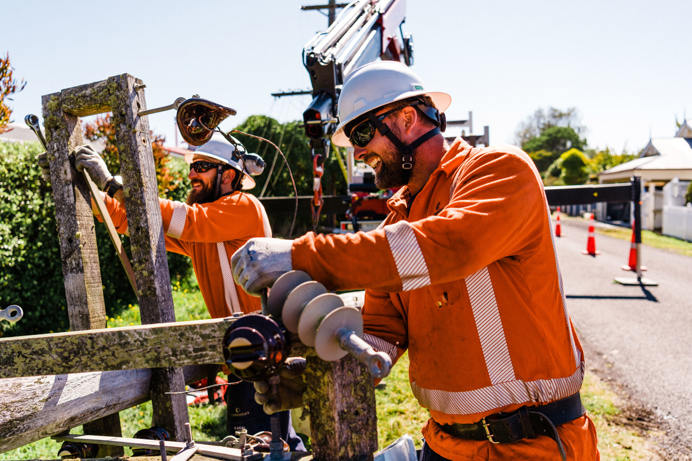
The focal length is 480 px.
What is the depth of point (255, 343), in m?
1.26
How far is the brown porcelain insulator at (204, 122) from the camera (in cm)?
253.9
